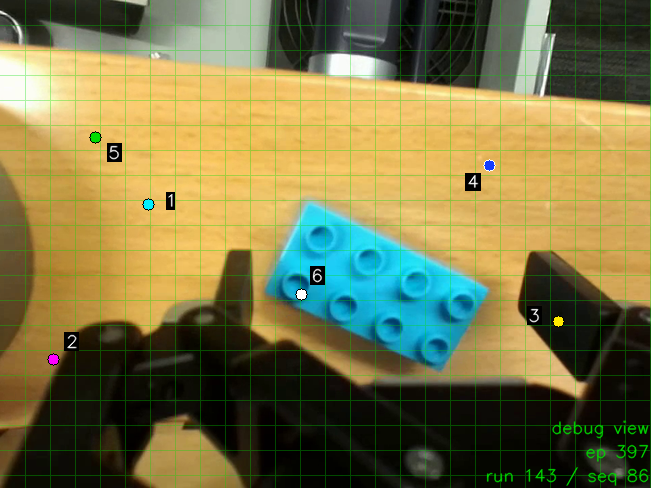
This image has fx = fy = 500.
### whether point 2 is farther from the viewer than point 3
yes

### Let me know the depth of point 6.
roughly 0.162 metres

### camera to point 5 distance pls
roughly 0.155 metres

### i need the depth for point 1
roughly 0.161 metres

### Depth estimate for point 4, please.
roughly 0.172 metres

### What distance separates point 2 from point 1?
roughly 0.065 metres

